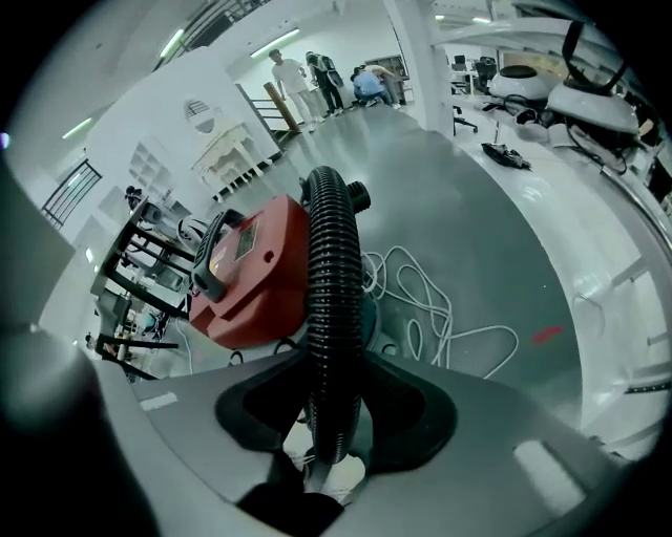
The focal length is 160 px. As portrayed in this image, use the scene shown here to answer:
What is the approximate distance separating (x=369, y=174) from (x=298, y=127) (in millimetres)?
3323

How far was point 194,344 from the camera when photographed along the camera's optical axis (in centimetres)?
83.0

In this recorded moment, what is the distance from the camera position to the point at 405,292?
0.495 metres

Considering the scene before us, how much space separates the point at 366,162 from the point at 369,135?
25.08 inches

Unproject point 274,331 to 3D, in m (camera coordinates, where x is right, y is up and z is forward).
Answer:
(-0.070, -0.069, 0.169)

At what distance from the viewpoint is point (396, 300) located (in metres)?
0.498

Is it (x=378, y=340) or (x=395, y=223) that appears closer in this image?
(x=378, y=340)

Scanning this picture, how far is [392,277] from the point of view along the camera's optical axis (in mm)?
540

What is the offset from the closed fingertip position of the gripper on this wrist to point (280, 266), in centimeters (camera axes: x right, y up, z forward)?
(-4.3, 5.7, 3.5)

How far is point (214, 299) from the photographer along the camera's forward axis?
6.05 inches

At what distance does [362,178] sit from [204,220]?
1.503 meters

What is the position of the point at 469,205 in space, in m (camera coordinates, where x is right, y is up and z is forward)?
(0.580, 0.288, 0.536)

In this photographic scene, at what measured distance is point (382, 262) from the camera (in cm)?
57.9

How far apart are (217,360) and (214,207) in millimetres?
2694

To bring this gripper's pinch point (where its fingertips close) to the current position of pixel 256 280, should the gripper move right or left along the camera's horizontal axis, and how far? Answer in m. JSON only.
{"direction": "left", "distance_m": 0.067}

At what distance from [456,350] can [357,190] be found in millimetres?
481

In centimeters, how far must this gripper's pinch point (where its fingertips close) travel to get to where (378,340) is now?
31.5

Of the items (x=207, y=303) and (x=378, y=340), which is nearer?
(x=207, y=303)

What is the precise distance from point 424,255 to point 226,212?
0.582 meters

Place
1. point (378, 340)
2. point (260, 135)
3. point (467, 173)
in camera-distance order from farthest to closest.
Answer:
point (260, 135) → point (467, 173) → point (378, 340)

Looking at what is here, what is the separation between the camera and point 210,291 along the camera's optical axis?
0.482 feet

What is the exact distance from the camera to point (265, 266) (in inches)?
5.61

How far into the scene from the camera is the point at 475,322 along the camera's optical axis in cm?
36.5

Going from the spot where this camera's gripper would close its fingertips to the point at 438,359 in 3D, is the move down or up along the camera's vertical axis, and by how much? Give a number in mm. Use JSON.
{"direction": "down", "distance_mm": 193}

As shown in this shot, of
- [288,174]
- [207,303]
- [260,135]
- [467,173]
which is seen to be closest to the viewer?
[207,303]

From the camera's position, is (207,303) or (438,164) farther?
(438,164)

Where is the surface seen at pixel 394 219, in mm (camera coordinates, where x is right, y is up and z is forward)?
(257, 228, 655)
